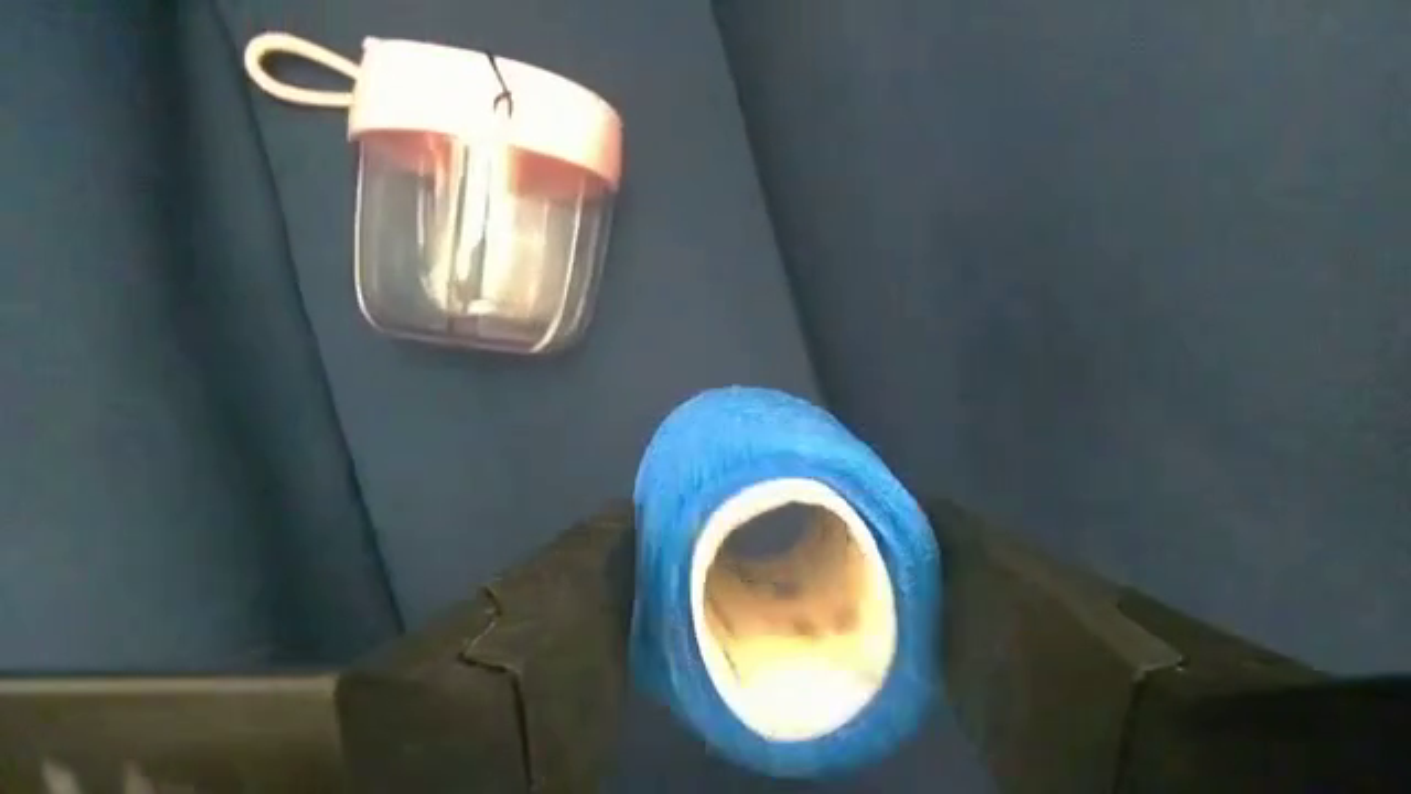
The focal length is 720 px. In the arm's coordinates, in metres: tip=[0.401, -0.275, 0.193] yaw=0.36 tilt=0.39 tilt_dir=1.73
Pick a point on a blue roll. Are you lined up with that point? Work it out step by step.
Blue roll: at (785, 578)
Spot straight below the gripper: (696, 457)
Error right in the picture ~ 0.002 m
Error up in the picture ~ -0.009 m
Picture right, in the arm's axes = (cos(yaw), sin(yaw)) = (cos(0.36), sin(0.36)) = (0.936, 0.352)
Picture up, in the arm's axes = (-sin(yaw), cos(yaw)) = (-0.352, 0.936)
Move = error right * picture right + error up * picture up = 0.002 * (0.936, 0.352) + (-0.009) * (-0.352, 0.936) = (0.005, -0.008) m
New position = tip + move = (0.401, -0.275) + (0.005, -0.008) = (0.406, -0.283) m
Length of the move = sqrt(0.005**2 + (-0.008)**2) = 0.009 m
Lined up (within 0.02 m)? 0.009 < 0.02, so yes
